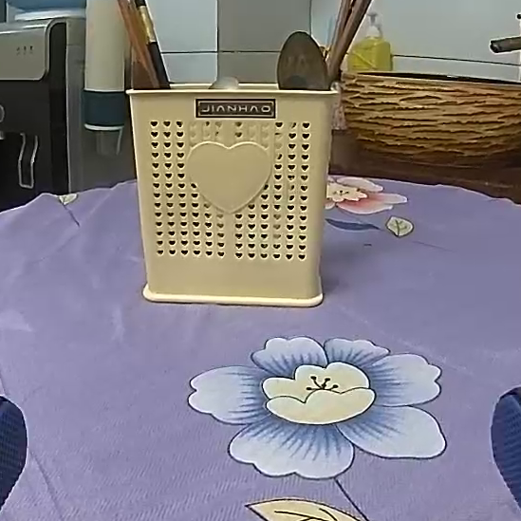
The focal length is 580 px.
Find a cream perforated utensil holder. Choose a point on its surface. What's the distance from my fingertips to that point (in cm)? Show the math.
Where the fingertips would meet: at (265, 391), depth ≈ 12.9 cm
Cream perforated utensil holder: at (232, 167), depth ≈ 39.1 cm
Forward = object depth − fingertip depth = 39.1 − 12.9 = 26.2 cm
Right of the fingertips ≈ -2.0 cm
Down from the fingertips ≈ -7.9 cm
Distance = √(forward² + right² + down²) = √(26.2² + (-2.0)² + (-7.9)²) = 27.4 cm
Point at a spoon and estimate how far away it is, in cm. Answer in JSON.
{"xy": [300, 64], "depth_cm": 39.6}
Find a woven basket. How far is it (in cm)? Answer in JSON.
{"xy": [442, 120], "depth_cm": 87.5}
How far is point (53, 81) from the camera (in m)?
0.93
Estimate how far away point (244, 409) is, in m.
0.30
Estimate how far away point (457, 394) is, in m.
0.30
